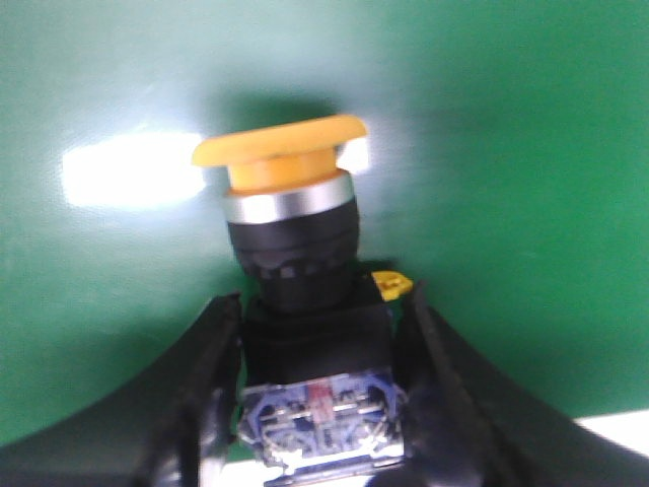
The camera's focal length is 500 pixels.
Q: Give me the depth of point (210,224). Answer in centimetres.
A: 13.4 centimeters
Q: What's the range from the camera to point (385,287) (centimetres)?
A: 12.7 centimeters
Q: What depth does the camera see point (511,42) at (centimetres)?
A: 13.0 centimeters
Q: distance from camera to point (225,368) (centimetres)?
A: 10.2 centimeters
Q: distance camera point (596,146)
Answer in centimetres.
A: 13.8 centimeters
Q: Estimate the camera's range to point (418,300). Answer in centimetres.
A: 11.3 centimeters
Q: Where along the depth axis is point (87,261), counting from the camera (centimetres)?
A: 13.6 centimeters
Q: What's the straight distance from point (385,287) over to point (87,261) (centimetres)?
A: 8.1 centimeters
